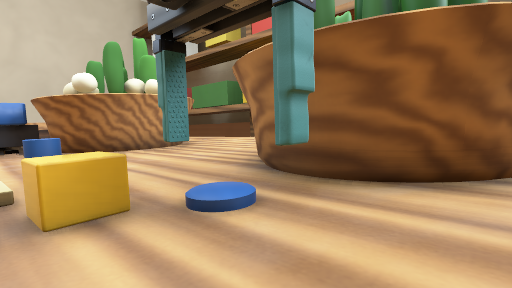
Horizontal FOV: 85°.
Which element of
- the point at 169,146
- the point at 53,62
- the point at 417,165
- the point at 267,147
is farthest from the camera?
the point at 53,62

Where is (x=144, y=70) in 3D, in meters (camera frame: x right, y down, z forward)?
(-0.325, -0.214, 0.815)

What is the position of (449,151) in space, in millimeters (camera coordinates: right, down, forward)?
(155, 6, 224)

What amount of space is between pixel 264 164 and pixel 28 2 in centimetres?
340.7

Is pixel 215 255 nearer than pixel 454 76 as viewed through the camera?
Yes

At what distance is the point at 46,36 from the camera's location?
2744 millimetres

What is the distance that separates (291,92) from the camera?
0.147 m

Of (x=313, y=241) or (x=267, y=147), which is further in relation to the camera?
(x=267, y=147)

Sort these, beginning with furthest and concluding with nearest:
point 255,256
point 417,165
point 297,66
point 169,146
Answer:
point 169,146, point 417,165, point 297,66, point 255,256

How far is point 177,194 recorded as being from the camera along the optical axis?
235 millimetres

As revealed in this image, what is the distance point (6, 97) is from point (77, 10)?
3.701 feet

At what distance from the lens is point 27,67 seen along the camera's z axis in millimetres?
2641

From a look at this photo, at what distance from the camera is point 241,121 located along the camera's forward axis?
2878 millimetres

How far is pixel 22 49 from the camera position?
8.569ft

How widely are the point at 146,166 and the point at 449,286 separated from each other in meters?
0.394

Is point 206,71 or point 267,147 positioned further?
point 206,71

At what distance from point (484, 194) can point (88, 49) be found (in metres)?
3.600

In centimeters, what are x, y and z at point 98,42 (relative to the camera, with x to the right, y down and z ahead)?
(-174.2, -112.2, 308.9)

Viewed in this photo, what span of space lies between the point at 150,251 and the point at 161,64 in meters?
0.154

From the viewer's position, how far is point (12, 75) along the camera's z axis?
8.409ft

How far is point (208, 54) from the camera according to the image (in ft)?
7.982

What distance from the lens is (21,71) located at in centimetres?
260.9

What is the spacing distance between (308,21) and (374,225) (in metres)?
0.115
